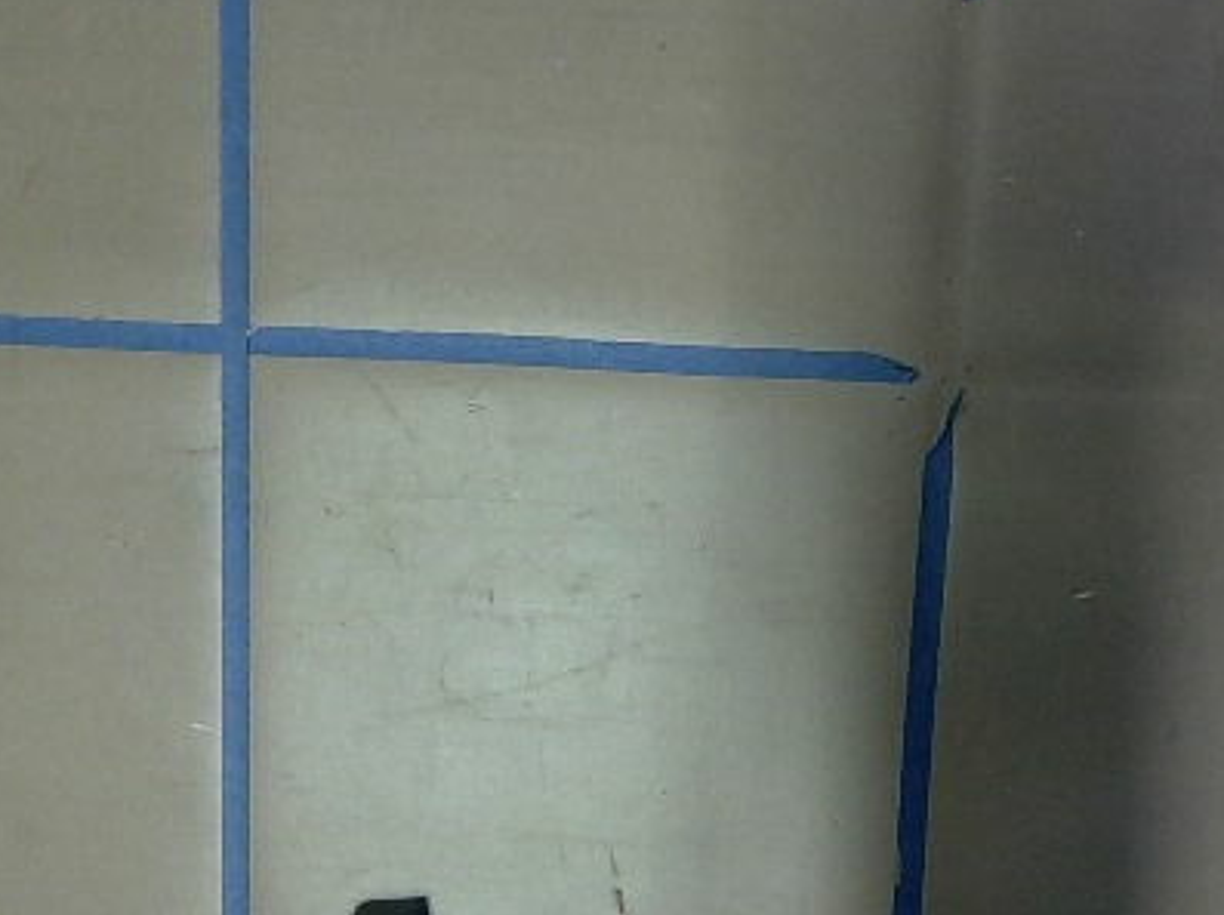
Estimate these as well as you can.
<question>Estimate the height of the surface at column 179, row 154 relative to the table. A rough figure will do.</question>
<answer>Approximately 0 centimeters.</answer>
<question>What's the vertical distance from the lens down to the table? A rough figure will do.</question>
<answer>Approximately 48 centimeters.</answer>
